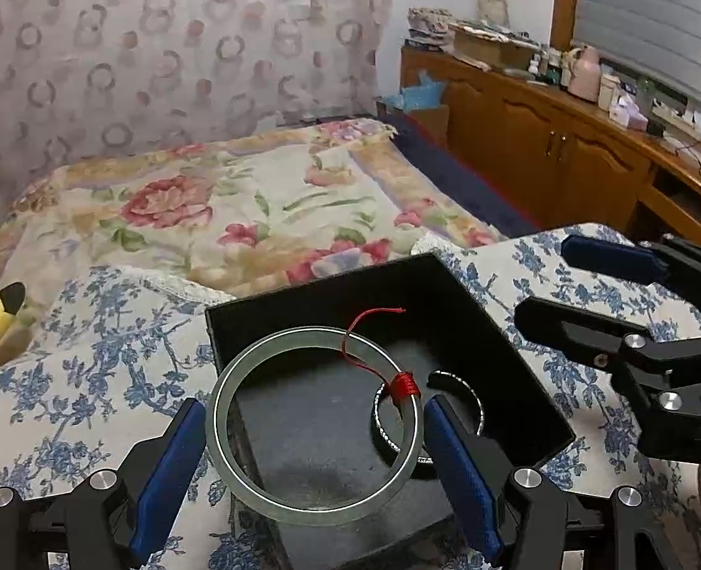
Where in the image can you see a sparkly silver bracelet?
(382,431)

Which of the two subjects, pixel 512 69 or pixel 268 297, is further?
pixel 512 69

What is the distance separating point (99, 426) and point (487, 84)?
70.82 inches

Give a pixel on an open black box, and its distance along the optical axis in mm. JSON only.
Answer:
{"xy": [473, 303], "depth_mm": 188}

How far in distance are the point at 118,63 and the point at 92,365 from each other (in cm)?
184.0

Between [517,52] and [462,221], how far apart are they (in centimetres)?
115.0

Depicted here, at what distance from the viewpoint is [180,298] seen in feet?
1.956

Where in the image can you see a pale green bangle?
[218,441]

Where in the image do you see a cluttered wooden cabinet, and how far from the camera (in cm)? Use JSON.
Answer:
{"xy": [565, 149], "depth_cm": 122.5}

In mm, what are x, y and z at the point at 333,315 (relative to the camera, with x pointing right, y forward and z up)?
(-9, 206, -17)

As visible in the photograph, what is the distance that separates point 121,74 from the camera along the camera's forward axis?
1384 millimetres

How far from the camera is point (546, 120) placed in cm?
126.6

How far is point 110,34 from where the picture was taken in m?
1.232

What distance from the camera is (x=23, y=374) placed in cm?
19.2

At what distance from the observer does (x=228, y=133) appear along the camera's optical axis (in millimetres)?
1846

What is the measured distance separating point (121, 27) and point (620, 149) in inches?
83.09

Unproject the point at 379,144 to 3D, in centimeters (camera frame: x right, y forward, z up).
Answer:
(10.0, 119.0, 45.9)

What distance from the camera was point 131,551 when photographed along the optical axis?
5.1 cm

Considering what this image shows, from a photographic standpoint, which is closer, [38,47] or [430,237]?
[430,237]

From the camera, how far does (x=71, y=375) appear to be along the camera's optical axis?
19.8 cm

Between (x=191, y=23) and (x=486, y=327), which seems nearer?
(x=486, y=327)
